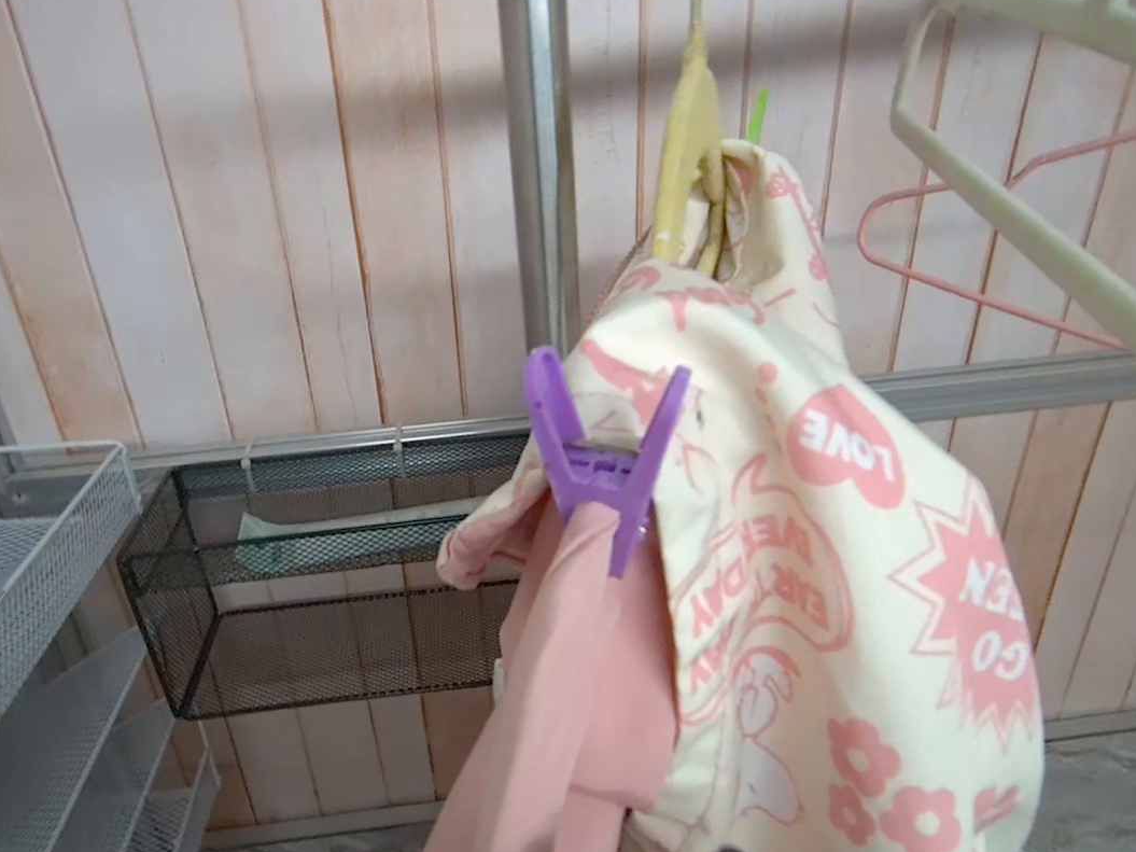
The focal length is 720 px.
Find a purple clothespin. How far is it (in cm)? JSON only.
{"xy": [600, 473], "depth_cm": 13.6}
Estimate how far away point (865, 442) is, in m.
0.152
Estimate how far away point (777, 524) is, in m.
0.157
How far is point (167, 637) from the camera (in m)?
0.492
